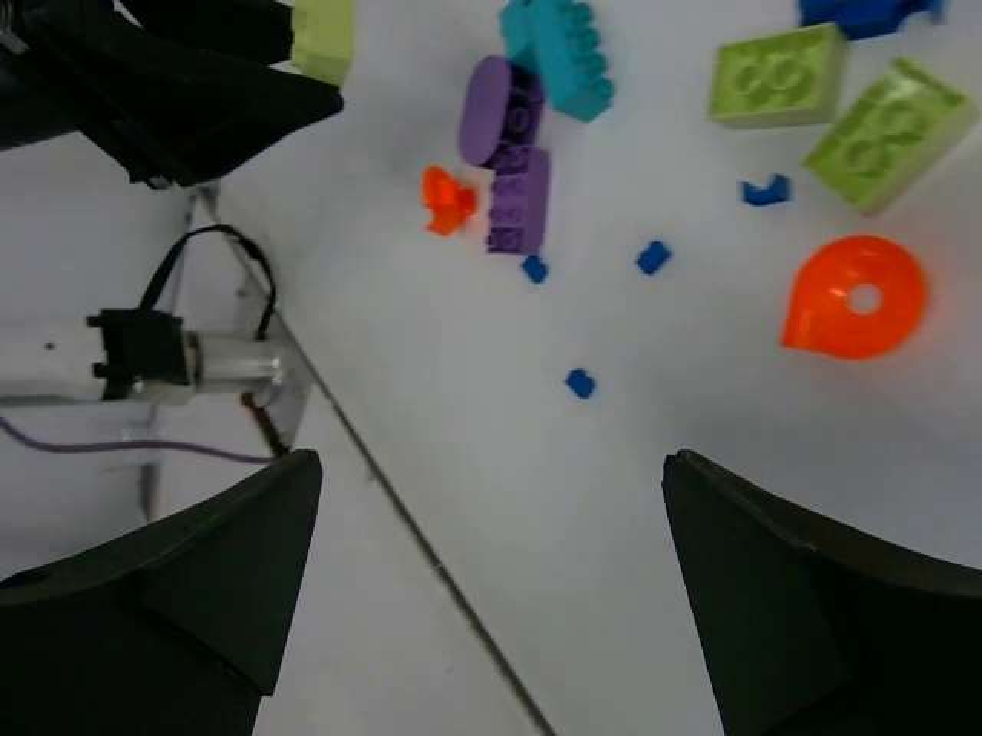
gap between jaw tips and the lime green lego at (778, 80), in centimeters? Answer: Approximately 20.6 centimeters
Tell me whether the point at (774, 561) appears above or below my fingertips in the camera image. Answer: Below
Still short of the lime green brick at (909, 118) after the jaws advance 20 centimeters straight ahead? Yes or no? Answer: No
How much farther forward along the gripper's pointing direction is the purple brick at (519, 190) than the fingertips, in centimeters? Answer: Approximately 23.0 centimeters
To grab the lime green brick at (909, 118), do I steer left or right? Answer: Right
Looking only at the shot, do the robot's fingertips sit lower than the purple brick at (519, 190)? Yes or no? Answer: Yes
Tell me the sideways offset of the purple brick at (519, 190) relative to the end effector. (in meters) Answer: 0.015 meters right
